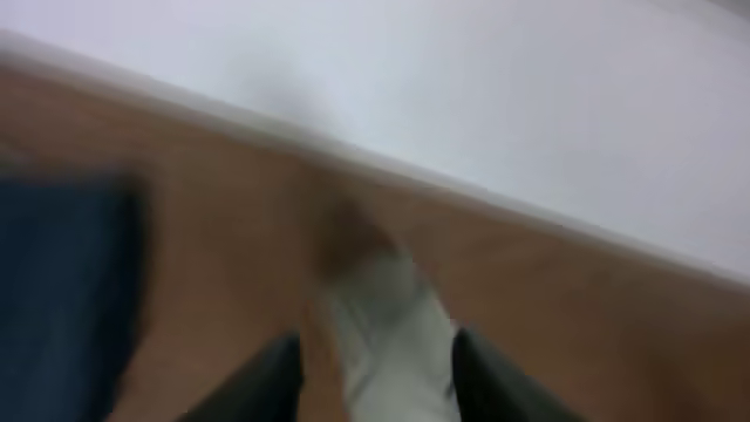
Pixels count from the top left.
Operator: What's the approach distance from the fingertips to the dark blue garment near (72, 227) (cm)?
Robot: 28.2 centimetres
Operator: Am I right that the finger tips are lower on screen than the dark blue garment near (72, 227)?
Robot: yes
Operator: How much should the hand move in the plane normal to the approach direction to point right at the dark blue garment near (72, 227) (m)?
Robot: left 0.327 metres / down 0.121 metres
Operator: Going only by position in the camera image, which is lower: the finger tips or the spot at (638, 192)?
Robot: the finger tips
